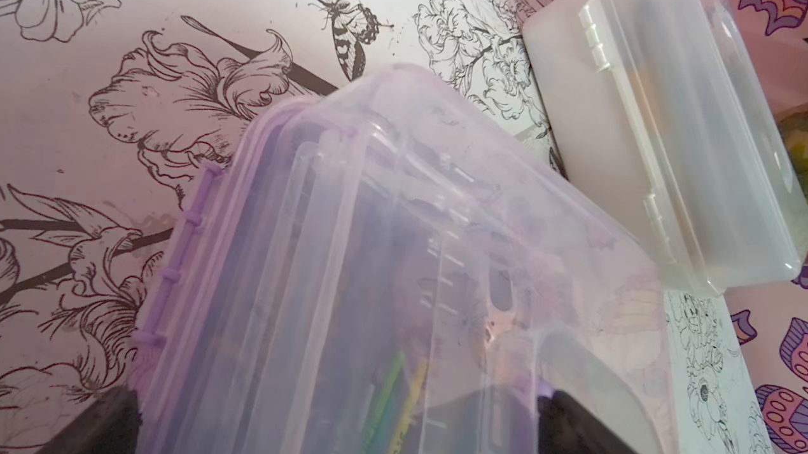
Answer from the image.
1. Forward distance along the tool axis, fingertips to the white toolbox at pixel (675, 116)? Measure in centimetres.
25.2 centimeters
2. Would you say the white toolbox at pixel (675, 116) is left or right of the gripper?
Right
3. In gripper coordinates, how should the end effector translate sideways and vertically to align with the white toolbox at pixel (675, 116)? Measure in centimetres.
Right 26.0 centimeters, down 2.5 centimeters
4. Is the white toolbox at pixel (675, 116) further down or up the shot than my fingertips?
Up
